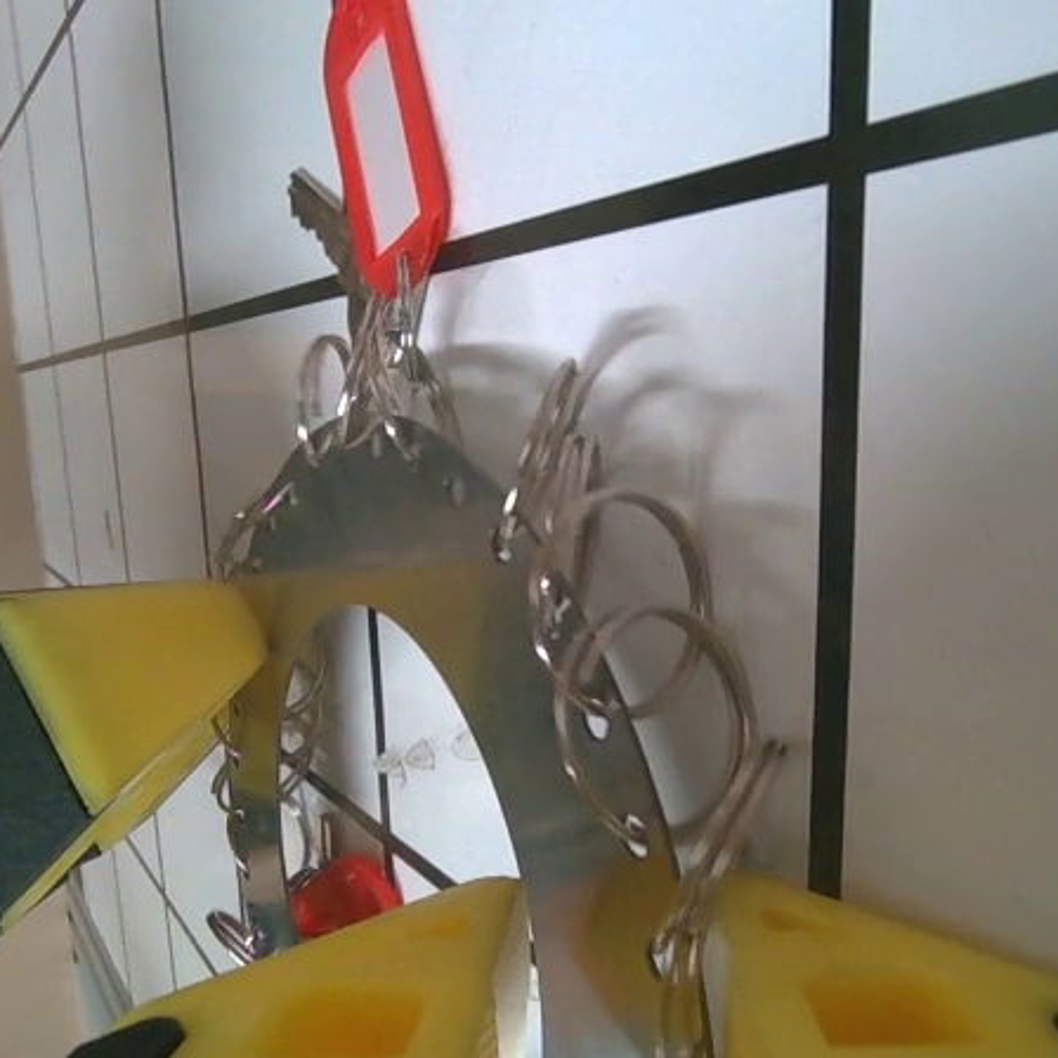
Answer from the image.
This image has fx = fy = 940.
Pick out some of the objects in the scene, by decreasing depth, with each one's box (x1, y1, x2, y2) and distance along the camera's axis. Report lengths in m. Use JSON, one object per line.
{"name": "metal key", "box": [288, 168, 373, 342], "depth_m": 0.161}
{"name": "red key tag", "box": [326, 0, 449, 298], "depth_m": 0.136}

